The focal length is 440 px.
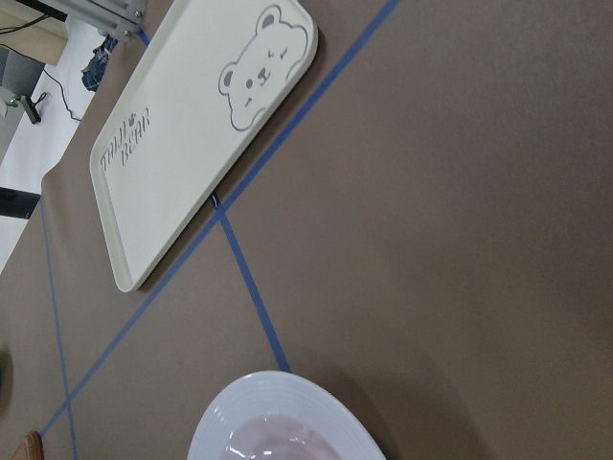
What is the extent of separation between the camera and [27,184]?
1.256 meters

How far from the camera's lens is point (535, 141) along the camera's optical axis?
25.2cm

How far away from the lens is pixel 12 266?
0.873 metres

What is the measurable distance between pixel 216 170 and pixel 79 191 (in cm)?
35.9

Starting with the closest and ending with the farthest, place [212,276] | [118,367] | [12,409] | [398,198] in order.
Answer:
[398,198] < [212,276] < [118,367] < [12,409]

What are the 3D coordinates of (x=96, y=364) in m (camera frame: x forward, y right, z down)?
(0.575, -0.275, 0.177)

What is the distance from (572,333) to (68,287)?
669mm

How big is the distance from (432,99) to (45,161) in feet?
3.852

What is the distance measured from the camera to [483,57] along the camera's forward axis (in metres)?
0.280

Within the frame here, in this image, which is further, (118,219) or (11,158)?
(11,158)

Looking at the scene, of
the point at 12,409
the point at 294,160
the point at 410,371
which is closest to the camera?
the point at 410,371

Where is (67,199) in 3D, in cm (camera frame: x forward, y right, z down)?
(72.6, -39.4, -4.7)

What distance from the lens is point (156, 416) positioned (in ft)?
1.527

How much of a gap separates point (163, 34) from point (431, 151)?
0.431 metres

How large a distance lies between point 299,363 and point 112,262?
12.68 inches

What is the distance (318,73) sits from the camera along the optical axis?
0.377 m

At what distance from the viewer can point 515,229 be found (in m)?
0.252

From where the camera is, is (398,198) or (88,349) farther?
(88,349)

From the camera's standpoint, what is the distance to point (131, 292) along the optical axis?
53.7 cm

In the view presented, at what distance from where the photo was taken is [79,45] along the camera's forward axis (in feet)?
3.715

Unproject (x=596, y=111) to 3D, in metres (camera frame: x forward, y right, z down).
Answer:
(0.233, 0.152, -0.062)

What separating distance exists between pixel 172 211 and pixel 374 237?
27.0cm
